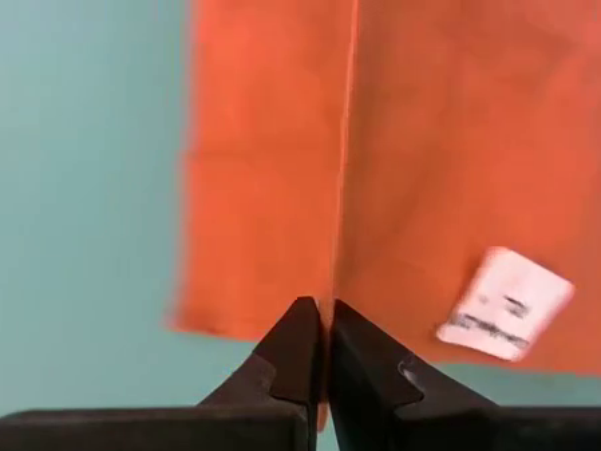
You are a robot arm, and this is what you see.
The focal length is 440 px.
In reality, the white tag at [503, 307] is 42 millimeters wide.
